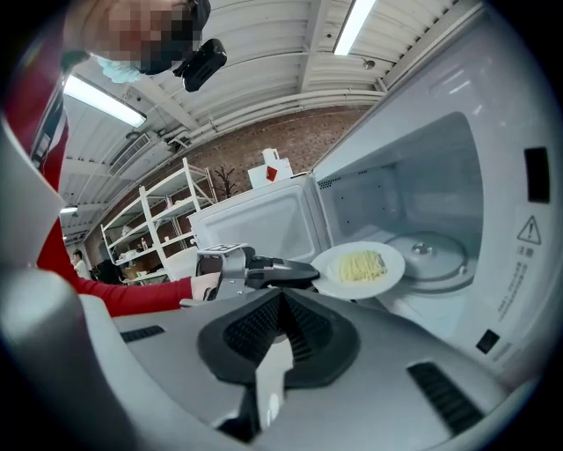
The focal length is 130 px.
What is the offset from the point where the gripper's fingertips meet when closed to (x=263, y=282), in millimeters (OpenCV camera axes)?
(-15, 27, 54)

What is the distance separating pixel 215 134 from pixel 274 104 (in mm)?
992

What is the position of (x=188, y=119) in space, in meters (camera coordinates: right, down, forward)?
(-1.376, -1.508, 1.466)

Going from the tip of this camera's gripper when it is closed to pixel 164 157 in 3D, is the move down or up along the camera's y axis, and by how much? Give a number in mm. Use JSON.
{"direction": "up", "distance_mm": 1183}

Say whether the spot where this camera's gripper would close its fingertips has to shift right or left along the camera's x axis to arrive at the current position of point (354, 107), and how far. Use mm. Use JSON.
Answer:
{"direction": "right", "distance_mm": 1364}

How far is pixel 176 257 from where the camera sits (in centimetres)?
114.3

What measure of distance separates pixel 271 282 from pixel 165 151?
2.754 m

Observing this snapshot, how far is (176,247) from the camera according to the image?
6.544ft

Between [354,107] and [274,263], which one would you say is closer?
[274,263]

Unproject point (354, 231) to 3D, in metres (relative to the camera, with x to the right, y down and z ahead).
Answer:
(0.184, 0.027, 0.304)

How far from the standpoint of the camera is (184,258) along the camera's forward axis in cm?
122.3

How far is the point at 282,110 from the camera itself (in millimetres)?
1741

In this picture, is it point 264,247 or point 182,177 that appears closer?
point 264,247

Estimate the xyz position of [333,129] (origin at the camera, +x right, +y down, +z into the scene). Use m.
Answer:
(0.888, -1.507, 1.891)

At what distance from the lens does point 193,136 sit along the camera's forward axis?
63.00 inches

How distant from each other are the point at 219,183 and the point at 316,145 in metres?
1.676

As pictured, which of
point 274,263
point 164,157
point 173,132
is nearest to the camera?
point 274,263

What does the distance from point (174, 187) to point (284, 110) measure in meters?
2.086

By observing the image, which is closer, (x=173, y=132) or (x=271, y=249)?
(x=271, y=249)

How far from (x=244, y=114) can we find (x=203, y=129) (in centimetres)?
63.3

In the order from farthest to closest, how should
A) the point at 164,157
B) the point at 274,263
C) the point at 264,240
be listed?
the point at 164,157
the point at 264,240
the point at 274,263

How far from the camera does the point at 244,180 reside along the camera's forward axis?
2.019 meters

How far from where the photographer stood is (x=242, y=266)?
14.4 cm

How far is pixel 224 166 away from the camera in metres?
1.988

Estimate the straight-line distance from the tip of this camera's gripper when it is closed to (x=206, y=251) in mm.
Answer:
127

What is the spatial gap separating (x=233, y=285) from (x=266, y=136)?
2.295 metres

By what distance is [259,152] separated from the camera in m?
1.967
